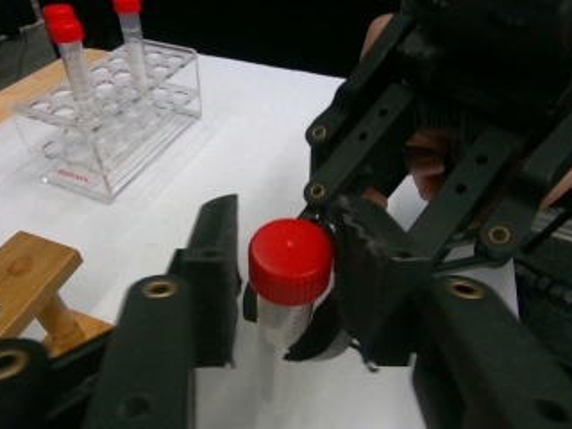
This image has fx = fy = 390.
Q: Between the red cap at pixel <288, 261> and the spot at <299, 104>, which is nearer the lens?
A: The red cap at pixel <288, 261>
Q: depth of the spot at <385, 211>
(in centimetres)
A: 9.0 centimetres
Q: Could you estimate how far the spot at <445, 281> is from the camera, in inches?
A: 2.9 inches
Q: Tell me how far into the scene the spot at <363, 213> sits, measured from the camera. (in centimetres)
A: 8.8 centimetres
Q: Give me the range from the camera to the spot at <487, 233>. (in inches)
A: 4.3 inches
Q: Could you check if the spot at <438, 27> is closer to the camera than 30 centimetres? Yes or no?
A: Yes
